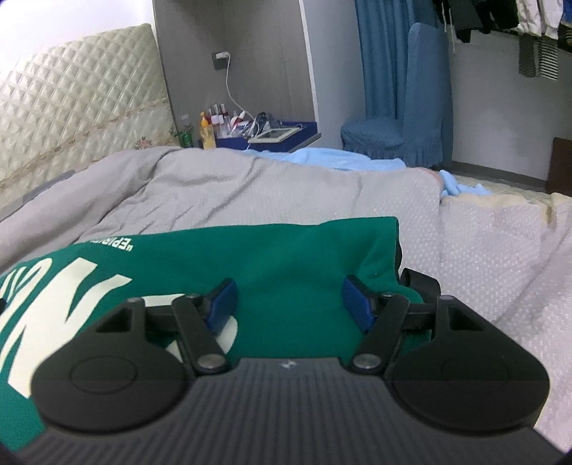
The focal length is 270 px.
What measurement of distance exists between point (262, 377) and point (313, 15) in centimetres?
125.1

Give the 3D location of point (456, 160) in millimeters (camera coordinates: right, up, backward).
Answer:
(1306, 505, -1715)

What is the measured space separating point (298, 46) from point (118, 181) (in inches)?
36.10

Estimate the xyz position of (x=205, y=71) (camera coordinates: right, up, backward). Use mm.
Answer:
(-383, 688, -989)

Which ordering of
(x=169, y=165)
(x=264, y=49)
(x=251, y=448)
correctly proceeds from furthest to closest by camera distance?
(x=264, y=49), (x=169, y=165), (x=251, y=448)

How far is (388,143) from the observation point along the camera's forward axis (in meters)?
1.228

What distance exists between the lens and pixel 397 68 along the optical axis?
153.8 centimetres

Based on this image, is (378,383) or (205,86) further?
(205,86)

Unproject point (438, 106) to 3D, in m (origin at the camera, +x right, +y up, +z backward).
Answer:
(0.789, 0.631, -1.132)

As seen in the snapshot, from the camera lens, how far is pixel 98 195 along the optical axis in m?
0.414

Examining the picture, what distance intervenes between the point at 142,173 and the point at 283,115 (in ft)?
2.831

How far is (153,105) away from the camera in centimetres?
82.6

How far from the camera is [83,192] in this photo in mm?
406

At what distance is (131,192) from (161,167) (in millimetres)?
83

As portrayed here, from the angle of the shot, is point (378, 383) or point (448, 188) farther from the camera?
point (448, 188)

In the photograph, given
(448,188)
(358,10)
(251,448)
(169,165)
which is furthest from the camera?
(358,10)

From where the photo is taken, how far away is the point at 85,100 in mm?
592

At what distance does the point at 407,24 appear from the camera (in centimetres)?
129.6

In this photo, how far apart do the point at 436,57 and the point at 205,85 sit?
1.110 meters

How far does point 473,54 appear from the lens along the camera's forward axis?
1175 millimetres

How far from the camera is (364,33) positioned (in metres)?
1.449

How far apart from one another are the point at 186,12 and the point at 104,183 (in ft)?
2.896

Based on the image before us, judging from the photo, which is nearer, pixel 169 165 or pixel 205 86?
pixel 169 165
